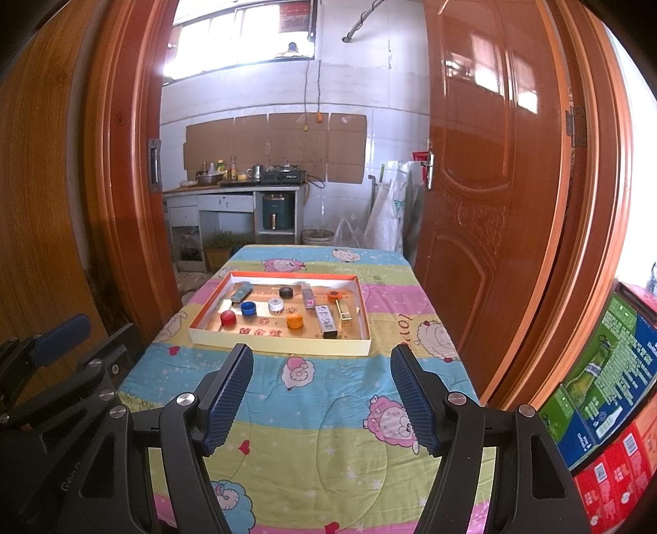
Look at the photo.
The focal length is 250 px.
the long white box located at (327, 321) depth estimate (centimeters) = 44.3
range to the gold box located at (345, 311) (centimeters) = 48.8
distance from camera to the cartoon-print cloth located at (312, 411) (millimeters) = 292
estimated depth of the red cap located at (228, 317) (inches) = 17.3
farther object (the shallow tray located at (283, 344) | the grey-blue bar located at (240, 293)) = grey-blue bar
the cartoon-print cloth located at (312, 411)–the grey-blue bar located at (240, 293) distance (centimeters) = 30.8
